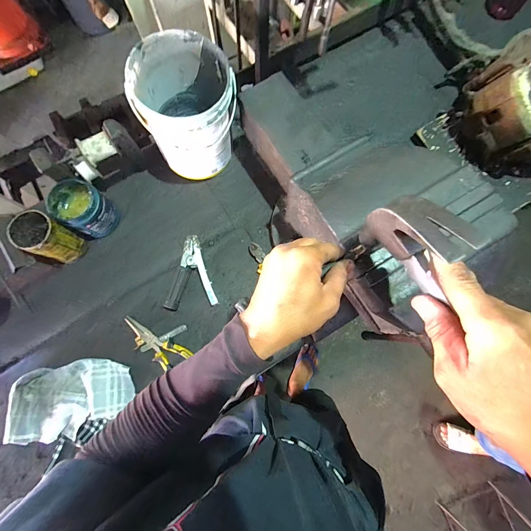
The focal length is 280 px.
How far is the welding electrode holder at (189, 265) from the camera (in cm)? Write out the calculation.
Edge pixels: (195, 235), (166, 309)
Actual size: about 16.7 cm
Size in the image = sqrt((195 - 166)^2 + (309 - 235)^2) = 79 px
Depth = focal length * actual size / size in the image = 280 * 16.7 / 79 = 59.2 cm
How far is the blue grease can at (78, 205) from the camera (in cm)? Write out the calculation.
Edge pixels: (52, 188), (114, 230)
Actual size: about 15.5 cm
Size in the image = sqrt((114 - 52)^2 + (230 - 188)^2) = 75 px
Depth = focal length * actual size / size in the image = 280 * 15.5 / 75 = 57.9 cm
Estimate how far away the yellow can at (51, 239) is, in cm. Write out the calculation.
Edge pixels: (12, 217), (76, 260)
Actual size: about 15.2 cm
Size in the image = sqrt((76 - 12)^2 + (260 - 217)^2) = 77 px
Depth = focal length * actual size / size in the image = 280 * 15.2 / 77 = 55.3 cm
